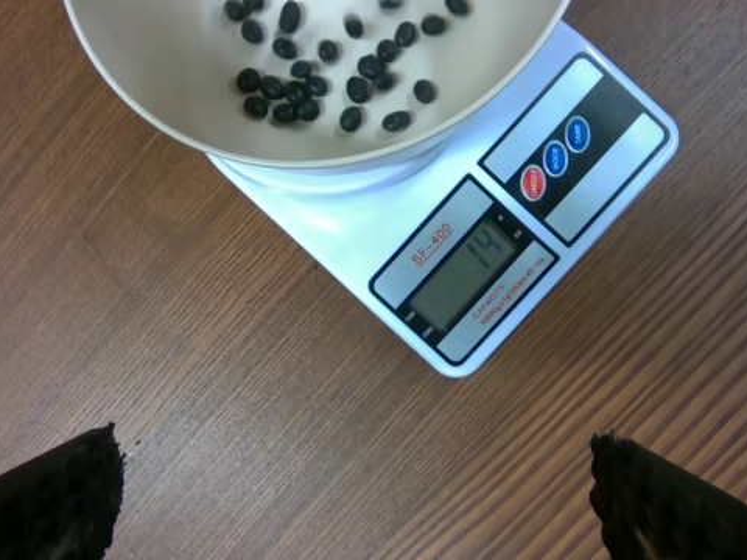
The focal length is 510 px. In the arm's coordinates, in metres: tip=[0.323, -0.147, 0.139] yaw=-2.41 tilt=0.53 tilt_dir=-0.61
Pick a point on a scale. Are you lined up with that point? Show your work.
Scale: pixel (448, 234)
Where the gripper would land: (407, 370)
Offset right in the picture ~ 0.019 m
Offset up in the picture ~ 0.062 m
Picture right, in the arm's axes = (cos(yaw), sin(yaw)) = (cos(-2.41), sin(-2.41)) = (-0.744, -0.668)
Picture up, in the arm's axes = (-sin(yaw), cos(yaw)) = (0.668, -0.744)
Move = offset right * picture right + offset up * picture up = 0.019 * (-0.744, -0.668) + 0.062 * (0.668, -0.744) = (0.027, -0.059) m
New position = tip + move = (0.323, -0.147) + (0.027, -0.059) = (0.350, -0.206) m
Distance to move = sqrt(0.027**2 + (-0.059)**2) = 0.065 m
Lined up (within 0.02 m)? 0.065 >= 0.02, so no
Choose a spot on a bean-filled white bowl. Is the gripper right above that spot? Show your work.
Bean-filled white bowl: pixel (168, 49)
Where the gripper would land: (407, 370)
Offset right in the picture ~ -0.088 m
Offset up in the picture ~ 0.129 m
Picture right, in the arm's axes = (cos(yaw), sin(yaw)) = (cos(-2.41), sin(-2.41)) = (-0.744, -0.668)
Picture up, in the arm's axes = (-sin(yaw), cos(yaw)) = (0.668, -0.744)
Move = offset right * picture right + offset up * picture up = -0.088 * (-0.744, -0.668) + 0.129 * (0.668, -0.744) = (0.152, -0.037) m
New position = tip + move = (0.323, -0.147) + (0.152, -0.037) = (0.475, -0.184) m
Distance to move = sqrt(0.152**2 + (-0.037)**2) = 0.156 m
Lined up (within 0.02 m)? 0.156 >= 0.02, so no
